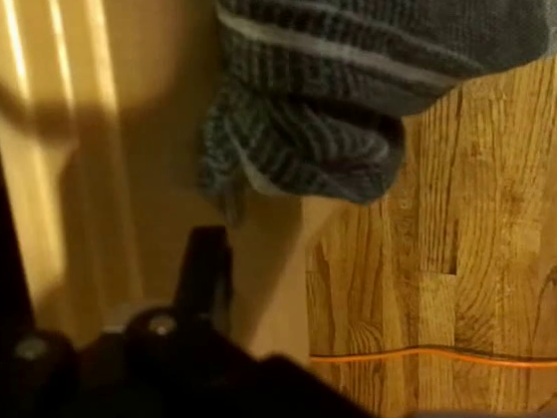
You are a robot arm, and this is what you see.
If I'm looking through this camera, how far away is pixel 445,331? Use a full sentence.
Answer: The camera is separated from pixel 445,331 by 43.8 in.
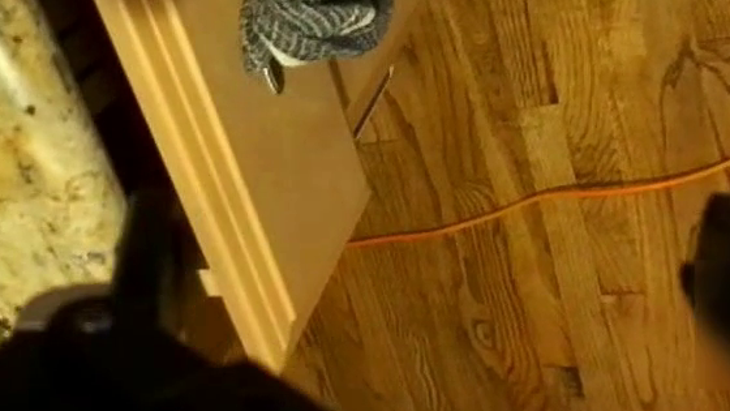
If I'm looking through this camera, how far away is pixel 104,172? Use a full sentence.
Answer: The camera is separated from pixel 104,172 by 12.6 in.
